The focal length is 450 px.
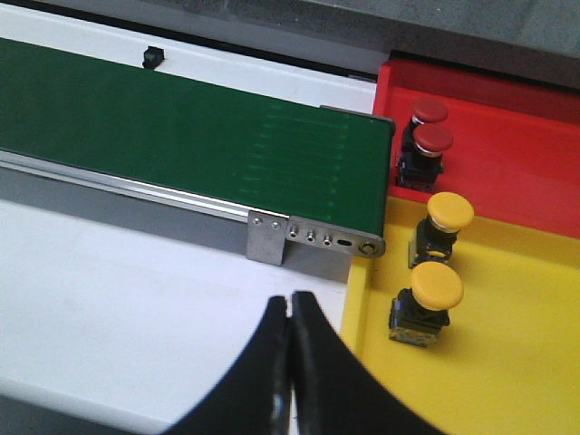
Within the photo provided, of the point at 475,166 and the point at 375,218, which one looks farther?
the point at 475,166

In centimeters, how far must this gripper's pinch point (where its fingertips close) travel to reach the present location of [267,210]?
24.7

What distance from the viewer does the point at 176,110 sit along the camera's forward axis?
430 mm

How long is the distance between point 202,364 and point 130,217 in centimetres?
16.4

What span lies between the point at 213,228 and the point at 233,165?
7.4 cm

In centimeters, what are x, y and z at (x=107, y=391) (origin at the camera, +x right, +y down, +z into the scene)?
(-13.1, 13.4, 32.7)

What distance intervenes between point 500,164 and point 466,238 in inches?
5.35

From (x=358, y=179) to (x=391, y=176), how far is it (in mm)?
113

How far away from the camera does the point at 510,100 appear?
23.07 inches

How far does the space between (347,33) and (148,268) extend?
37.9cm

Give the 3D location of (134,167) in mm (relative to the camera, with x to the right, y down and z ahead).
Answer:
(-129, -34, 377)

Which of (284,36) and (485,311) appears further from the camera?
(284,36)

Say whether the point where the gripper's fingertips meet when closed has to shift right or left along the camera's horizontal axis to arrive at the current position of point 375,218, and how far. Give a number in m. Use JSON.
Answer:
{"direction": "right", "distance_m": 0.069}

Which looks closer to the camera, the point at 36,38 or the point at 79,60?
the point at 79,60

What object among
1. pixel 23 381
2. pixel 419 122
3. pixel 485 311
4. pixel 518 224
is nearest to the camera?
pixel 23 381

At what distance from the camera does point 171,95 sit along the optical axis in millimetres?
444

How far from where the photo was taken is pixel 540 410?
34.3cm

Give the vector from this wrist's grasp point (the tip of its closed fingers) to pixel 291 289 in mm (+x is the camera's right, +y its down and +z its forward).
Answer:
(1, 41, 279)

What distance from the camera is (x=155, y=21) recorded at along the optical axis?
634 mm

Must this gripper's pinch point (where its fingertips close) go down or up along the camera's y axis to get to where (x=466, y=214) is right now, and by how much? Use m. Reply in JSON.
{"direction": "up", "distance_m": 0.026}

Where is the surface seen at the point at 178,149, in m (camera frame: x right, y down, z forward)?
(-0.097, -0.051, 0.396)

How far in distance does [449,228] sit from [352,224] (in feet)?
0.260

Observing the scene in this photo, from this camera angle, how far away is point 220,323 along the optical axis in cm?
36.9

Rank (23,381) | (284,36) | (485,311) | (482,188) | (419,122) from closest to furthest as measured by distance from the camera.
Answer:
(23,381) < (485,311) < (419,122) < (482,188) < (284,36)

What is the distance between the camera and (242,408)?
6.7cm

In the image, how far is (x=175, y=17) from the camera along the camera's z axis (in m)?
0.621

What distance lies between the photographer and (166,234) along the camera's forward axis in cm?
42.2
